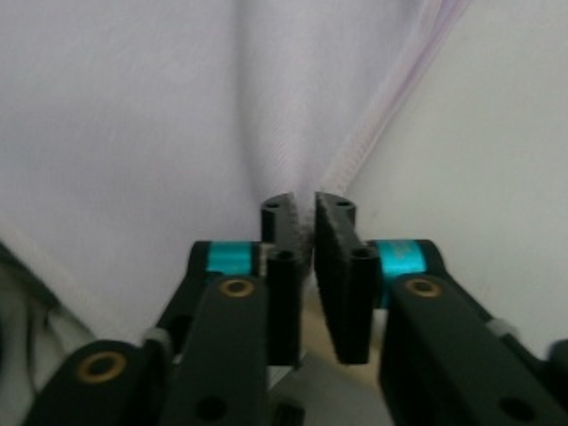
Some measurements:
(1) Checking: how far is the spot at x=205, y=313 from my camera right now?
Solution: Roughly 61 millimeters from the viewpoint.
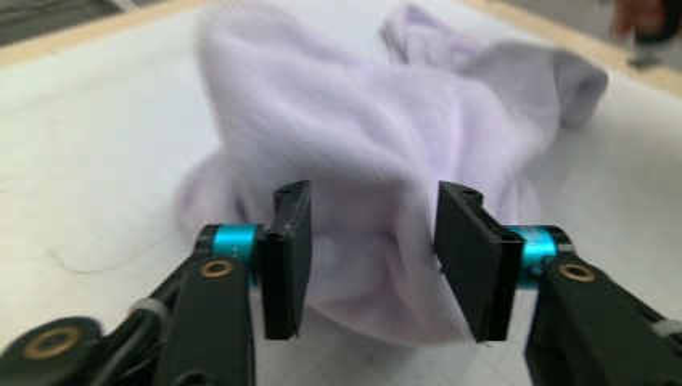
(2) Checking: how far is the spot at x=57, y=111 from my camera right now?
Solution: Roughly 256 millimeters from the viewpoint.
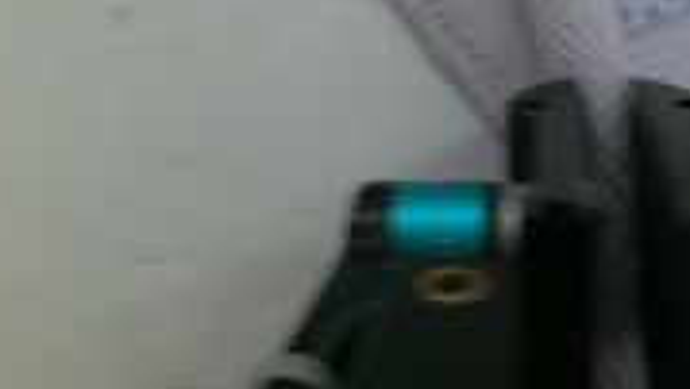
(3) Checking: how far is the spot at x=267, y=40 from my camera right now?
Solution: Roughly 127 millimeters from the viewpoint.
